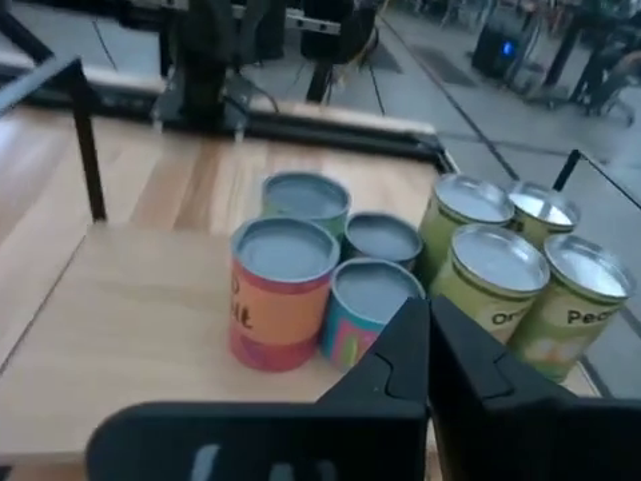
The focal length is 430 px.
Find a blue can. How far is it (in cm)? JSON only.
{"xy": [373, 286], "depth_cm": 30.7}
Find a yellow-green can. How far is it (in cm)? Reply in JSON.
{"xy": [492, 278], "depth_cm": 27.8}
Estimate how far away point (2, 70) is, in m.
0.534
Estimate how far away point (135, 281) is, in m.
0.319
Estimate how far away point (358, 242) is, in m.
0.338
